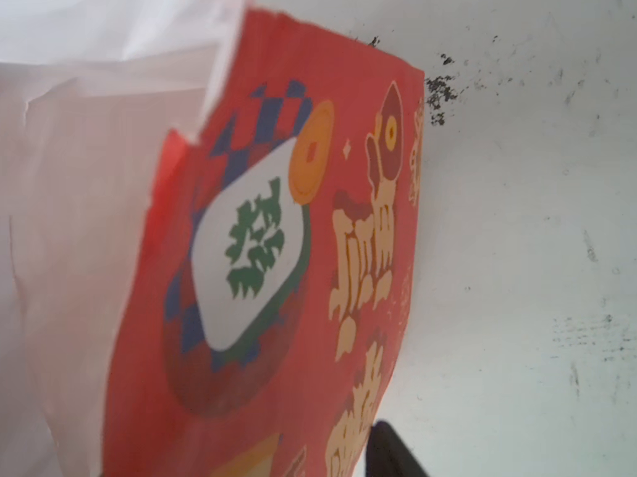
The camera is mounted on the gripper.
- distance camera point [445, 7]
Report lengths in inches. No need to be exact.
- Approx. 16 inches
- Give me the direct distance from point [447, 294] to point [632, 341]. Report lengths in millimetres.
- Approx. 112 millimetres
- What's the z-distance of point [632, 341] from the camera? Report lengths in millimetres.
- Approx. 304 millimetres
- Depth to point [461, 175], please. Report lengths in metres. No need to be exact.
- Approx. 0.36 metres
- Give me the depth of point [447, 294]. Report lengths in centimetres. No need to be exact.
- Approx. 34 centimetres
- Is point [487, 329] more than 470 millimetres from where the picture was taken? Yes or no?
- No
